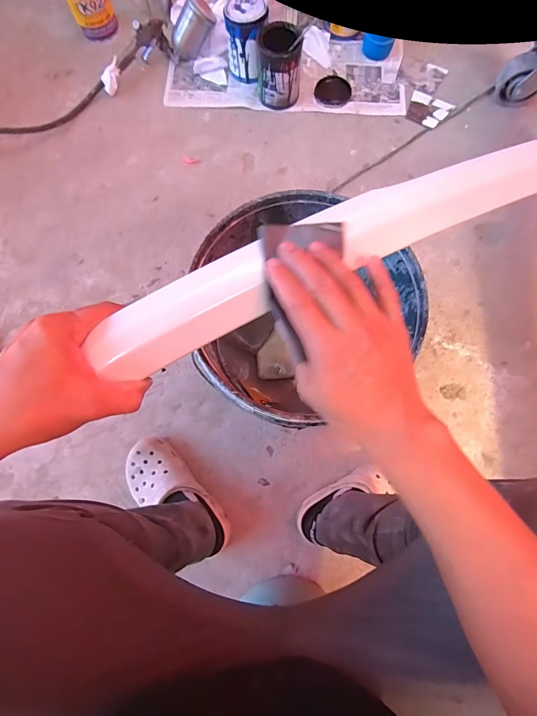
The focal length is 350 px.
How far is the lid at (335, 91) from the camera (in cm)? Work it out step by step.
Endpoints: (313, 91), (351, 91)
True span ≈ 9.9 cm
Span in pixels = 351 - 313 = 38 px
Depth = focal length · true span / span in pixels = 350 · 9.9 / 38 = 91.2 cm
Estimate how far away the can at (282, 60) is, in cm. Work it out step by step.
Endpoints: (279, 21), (279, 110)
True span ≈ 21.5 cm
Span in pixels = 110 - 21 = 89 px
Depth = focal length · true span / span in pixels = 350 · 21.5 / 89 = 84.6 cm
